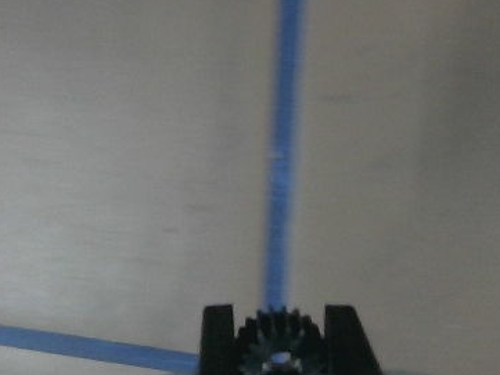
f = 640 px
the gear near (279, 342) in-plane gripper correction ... 0.1 centimeters left; 0.6 centimeters up
